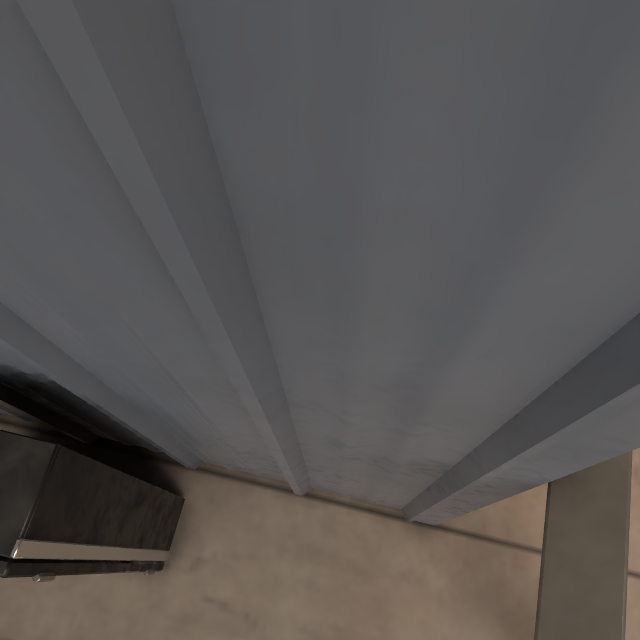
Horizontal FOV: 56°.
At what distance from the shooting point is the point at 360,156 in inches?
7.85

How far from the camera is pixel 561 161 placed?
180 mm

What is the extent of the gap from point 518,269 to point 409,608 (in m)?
1.046

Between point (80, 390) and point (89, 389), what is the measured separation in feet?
0.042

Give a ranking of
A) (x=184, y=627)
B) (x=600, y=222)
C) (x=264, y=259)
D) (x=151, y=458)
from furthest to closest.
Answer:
1. (x=151, y=458)
2. (x=184, y=627)
3. (x=264, y=259)
4. (x=600, y=222)

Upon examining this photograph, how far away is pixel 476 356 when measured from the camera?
1.123 ft

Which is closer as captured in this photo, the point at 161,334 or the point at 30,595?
the point at 161,334

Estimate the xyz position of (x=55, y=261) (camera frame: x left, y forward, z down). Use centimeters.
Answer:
(16.3, 36.6, -3.6)

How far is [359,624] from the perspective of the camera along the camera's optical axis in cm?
111.2

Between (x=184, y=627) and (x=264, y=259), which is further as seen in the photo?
(x=184, y=627)

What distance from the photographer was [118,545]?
0.891 metres

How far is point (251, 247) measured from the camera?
0.287 m

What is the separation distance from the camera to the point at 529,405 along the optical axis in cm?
40.5

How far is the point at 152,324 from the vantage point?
1.441 ft

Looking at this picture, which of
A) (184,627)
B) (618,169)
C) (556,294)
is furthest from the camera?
(184,627)

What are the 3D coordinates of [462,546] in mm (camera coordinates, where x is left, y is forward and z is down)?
(-277, 1159, 440)

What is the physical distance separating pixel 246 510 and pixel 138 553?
0.859 feet

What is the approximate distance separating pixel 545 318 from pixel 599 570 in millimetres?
349

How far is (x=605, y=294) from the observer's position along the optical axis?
251 mm

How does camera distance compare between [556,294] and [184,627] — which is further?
[184,627]

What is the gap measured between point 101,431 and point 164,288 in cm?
85.4

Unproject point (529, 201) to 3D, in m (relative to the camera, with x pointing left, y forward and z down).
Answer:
(-0.071, 0.201, -0.040)

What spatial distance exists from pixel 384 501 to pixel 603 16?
1.076 metres
